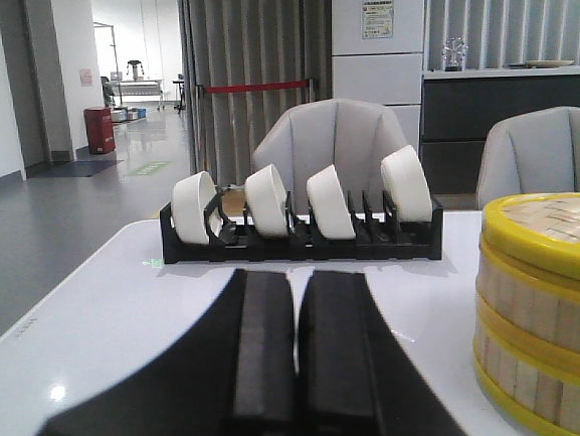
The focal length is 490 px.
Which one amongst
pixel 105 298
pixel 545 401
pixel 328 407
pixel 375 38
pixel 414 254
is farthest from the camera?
pixel 375 38

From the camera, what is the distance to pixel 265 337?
0.093 meters

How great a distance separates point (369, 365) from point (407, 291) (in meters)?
0.551

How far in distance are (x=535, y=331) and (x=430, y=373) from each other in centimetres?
12.1

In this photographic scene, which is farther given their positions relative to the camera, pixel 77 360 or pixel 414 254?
pixel 414 254

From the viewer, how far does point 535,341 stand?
365 mm

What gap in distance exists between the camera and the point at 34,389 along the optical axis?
17.99 inches

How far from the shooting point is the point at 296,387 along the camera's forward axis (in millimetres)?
84

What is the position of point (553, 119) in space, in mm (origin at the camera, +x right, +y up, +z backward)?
(581, 217, -1078)

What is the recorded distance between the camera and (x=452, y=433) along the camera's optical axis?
0.073 metres

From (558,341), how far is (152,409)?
0.353 metres

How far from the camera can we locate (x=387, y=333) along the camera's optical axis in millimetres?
94

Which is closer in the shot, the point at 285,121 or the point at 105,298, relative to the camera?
the point at 105,298

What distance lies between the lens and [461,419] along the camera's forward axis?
1.309 feet

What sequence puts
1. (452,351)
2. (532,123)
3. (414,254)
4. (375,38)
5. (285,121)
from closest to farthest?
1. (452,351)
2. (414,254)
3. (532,123)
4. (285,121)
5. (375,38)

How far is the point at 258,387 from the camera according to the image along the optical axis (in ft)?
0.266

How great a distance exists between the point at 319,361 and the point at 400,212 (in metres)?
0.644

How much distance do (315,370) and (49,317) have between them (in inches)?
22.93

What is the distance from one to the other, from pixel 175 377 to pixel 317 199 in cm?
62.6

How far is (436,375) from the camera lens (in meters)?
0.454

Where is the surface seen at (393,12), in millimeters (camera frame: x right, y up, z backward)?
(654, 1295, -3064)

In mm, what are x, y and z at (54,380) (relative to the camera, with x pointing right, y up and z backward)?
(-217, -149, -469)
